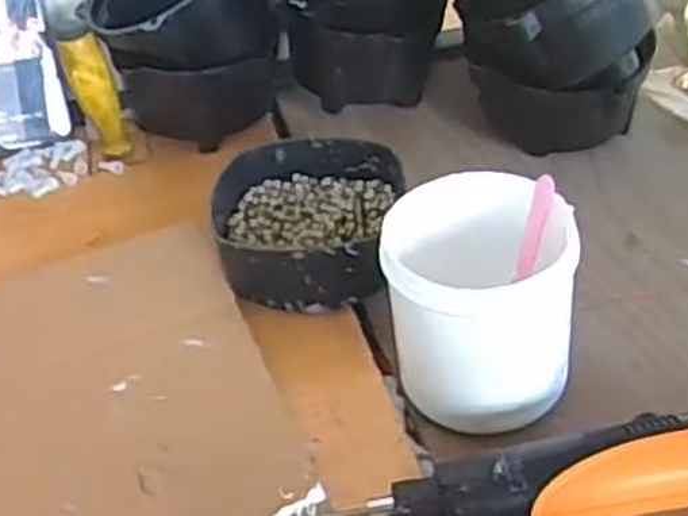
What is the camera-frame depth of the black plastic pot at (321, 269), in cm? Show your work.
Opposite edges: (212, 192), (405, 191)
Actual size across the view ≈ 12.2 cm
Apparent size = √((405 - 212)² + (192 - 191)²) = 193 px
Focal length ≈ 930 px
Depth = focal length × actual size / apparent size = 930 × 12.2 / 193 = 58.8 cm
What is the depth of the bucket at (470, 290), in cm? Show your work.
Opposite edges: (480, 170), (480, 434)
Actual size across the view ≈ 14.0 cm
Apparent size = 434 - 170 = 264 px
Depth = focal length × actual size / apparent size = 930 × 14.0 / 264 = 49.3 cm
